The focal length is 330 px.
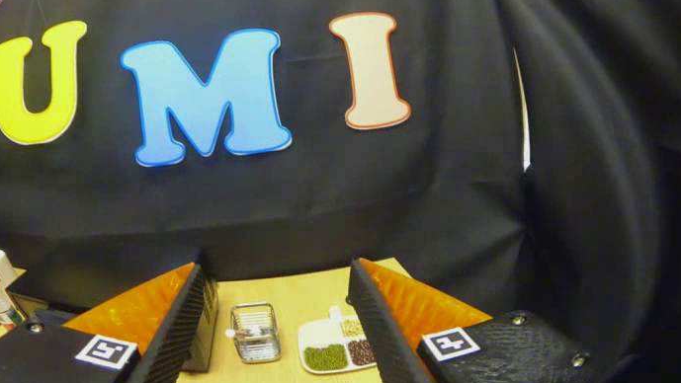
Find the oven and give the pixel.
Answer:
(201, 344)

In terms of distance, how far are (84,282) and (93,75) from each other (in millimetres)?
482

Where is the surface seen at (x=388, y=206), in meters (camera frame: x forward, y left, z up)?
(0.752, -0.117, -0.044)

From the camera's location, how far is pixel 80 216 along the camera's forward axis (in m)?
0.547

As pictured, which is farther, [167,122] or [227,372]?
[167,122]

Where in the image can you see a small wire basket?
(256, 331)

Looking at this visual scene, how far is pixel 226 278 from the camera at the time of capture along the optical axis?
0.695m

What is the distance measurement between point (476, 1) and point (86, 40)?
0.961m

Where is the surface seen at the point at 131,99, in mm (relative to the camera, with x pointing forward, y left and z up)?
(517, 422, 204)

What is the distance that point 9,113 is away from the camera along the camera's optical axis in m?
0.396

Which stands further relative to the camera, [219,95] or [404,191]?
[404,191]

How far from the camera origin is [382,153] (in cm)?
71.1

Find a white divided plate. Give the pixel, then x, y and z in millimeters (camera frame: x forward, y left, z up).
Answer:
(330, 347), at (478, -1, -303)

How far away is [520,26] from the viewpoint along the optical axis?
59.7cm

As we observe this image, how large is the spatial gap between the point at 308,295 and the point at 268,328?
0.521 feet

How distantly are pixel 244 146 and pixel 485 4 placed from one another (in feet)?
2.424

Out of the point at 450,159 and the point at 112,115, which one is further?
the point at 450,159

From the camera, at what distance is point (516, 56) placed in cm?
66.5

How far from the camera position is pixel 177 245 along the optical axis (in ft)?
1.709

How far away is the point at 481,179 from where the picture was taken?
75.7 cm
